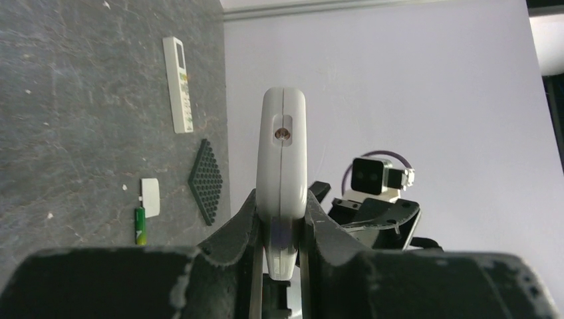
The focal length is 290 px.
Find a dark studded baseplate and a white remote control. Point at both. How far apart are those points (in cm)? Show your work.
Dark studded baseplate: at (204, 181), depth ~ 55.5 cm
White remote control: at (177, 76), depth ~ 44.8 cm
Difference in the image plane ~ 17.2 cm
Depth difference = 55.5 - 44.8 = 10.7 cm
Distance = sqrt(difference in the image plane**2 + depth difference**2) = sqrt(17.2**2 + 10.7**2) = 20.3 cm
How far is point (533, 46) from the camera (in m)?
0.839
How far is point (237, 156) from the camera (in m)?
0.849
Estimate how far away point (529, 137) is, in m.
0.804
